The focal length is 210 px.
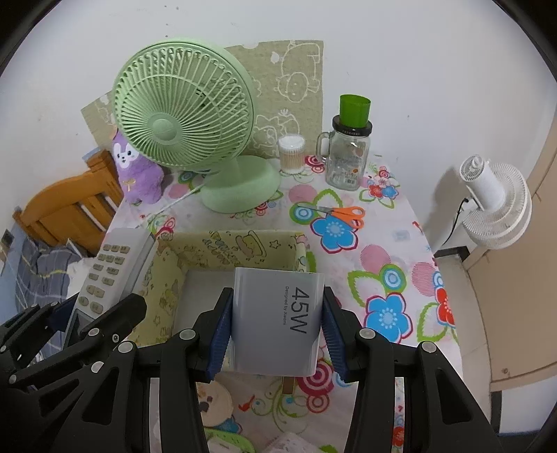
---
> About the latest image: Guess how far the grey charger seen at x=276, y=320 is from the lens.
0.097 metres
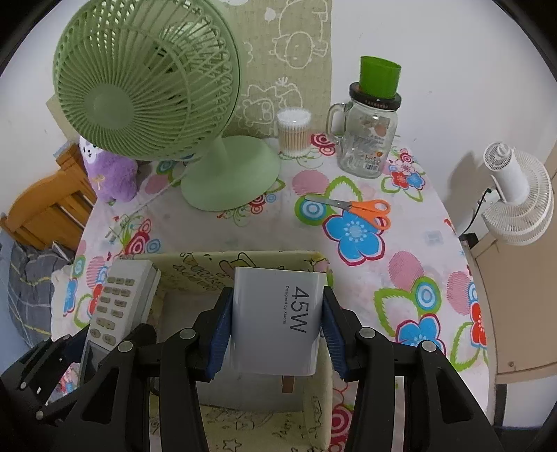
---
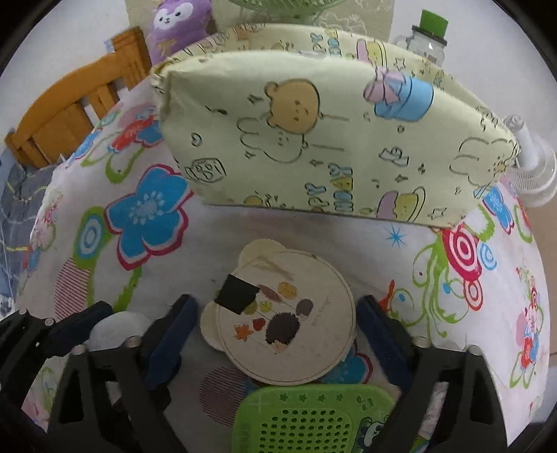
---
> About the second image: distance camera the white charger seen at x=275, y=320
0.097 metres
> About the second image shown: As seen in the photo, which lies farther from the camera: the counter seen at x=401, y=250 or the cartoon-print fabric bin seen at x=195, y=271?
the counter
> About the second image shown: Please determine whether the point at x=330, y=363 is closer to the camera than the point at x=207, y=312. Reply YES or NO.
NO
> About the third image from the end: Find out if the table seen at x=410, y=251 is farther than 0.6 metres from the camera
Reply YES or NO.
NO
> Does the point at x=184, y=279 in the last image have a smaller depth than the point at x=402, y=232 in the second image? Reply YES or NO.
YES
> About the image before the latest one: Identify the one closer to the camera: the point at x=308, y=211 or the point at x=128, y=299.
the point at x=128, y=299
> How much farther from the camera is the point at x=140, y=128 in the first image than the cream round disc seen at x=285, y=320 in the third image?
0.118 metres
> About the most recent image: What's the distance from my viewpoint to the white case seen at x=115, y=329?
0.084 metres
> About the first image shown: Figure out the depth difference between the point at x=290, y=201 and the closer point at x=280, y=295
0.310 metres
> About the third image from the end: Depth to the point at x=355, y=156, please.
0.339 metres
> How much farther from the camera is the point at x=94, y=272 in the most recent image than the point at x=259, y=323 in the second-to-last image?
0.023 metres
